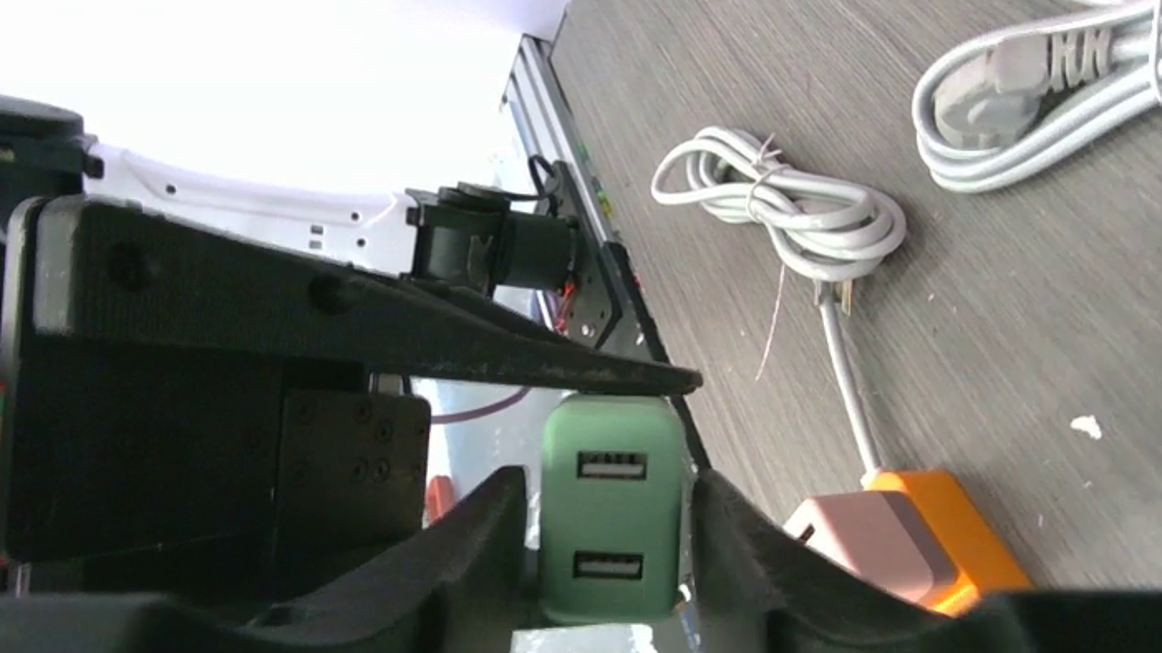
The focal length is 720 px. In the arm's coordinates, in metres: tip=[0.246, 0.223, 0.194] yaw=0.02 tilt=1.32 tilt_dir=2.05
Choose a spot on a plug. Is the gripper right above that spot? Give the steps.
Plug: at (615, 436)
Where the gripper would land: (1083, 494)
Gap right in the image ≈ 0.022 m (measured in the arm's xy plane; from this camera angle, the point appears left of the landing spot)
Gap up in the image ≈ 0.007 m
Image right, in the arm's axes = (cos(yaw), sin(yaw)) = (cos(0.02), sin(0.02)) = (1.000, 0.020)
Image up, in the arm's axes = (-sin(yaw), cos(yaw)) = (-0.020, 1.000)
Move = gap right × image right + gap up × image up = 0.022 × (1.000, 0.020) + 0.007 × (-0.020, 1.000) = (0.022, 0.007) m
New position = tip + move = (0.246, 0.223) + (0.022, 0.007) = (0.268, 0.230) m
Distance to move = √(0.022² + 0.007²) = 0.023 m
Lined up (within 0.02 m)? 0.023 ≥ 0.02, so no
